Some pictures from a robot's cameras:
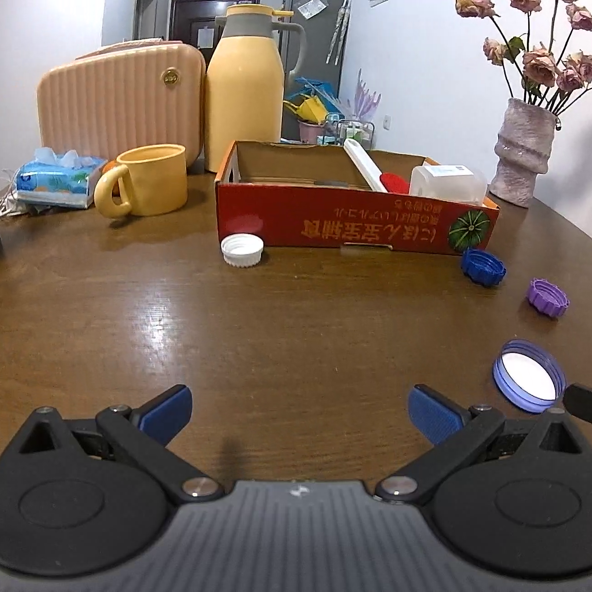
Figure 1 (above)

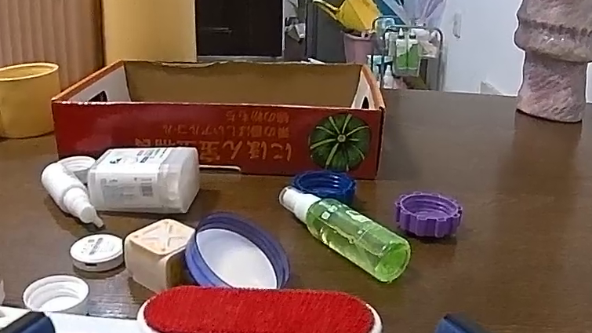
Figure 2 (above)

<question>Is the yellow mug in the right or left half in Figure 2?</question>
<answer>left</answer>
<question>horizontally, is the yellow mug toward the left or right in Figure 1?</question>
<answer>left</answer>
